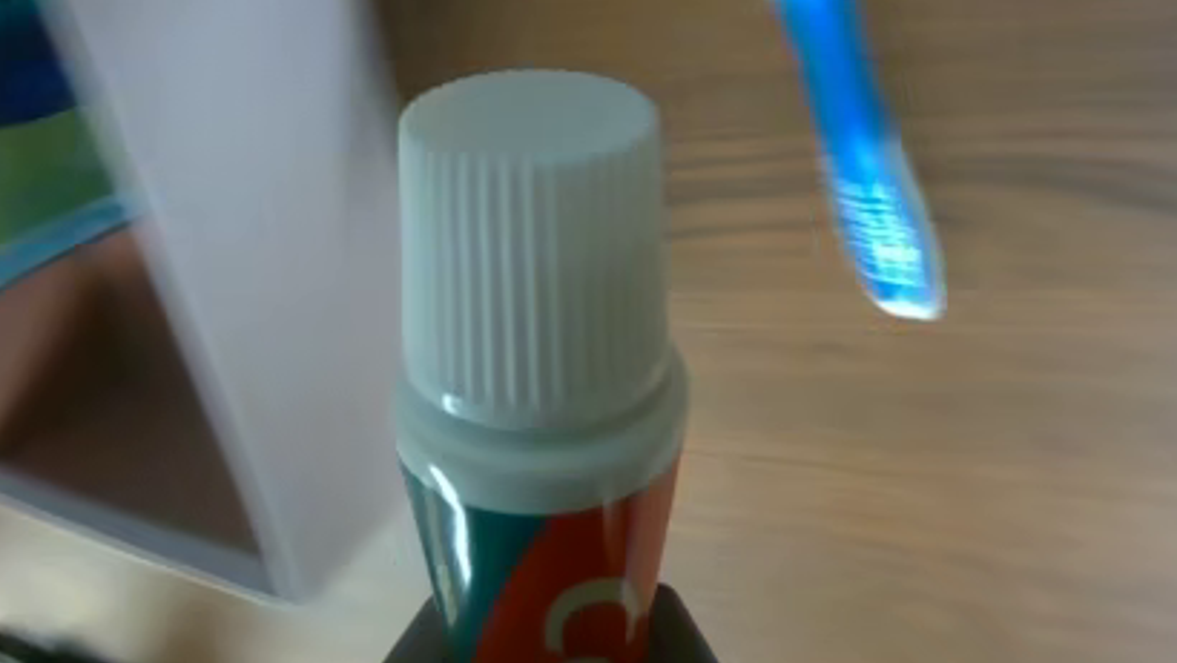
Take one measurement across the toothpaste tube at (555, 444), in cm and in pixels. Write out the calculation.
Physical span ≈ 1.8 cm
Opposite edges: (400, 444), (678, 444)
Apparent span = 678 − 400 = 278 px
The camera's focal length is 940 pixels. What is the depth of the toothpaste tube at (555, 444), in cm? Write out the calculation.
Depth = focal length × physical span ÷ apparent span = 940 × 1.8 ÷ 278 = 6.1 cm
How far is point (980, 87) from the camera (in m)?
0.196
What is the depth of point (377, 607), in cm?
43.1
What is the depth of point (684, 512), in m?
0.301
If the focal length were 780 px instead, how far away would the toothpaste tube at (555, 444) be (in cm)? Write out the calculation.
Depth = focal length × physical span ÷ apparent span = 780 × 1.8 ÷ 278 = 5.1 cm
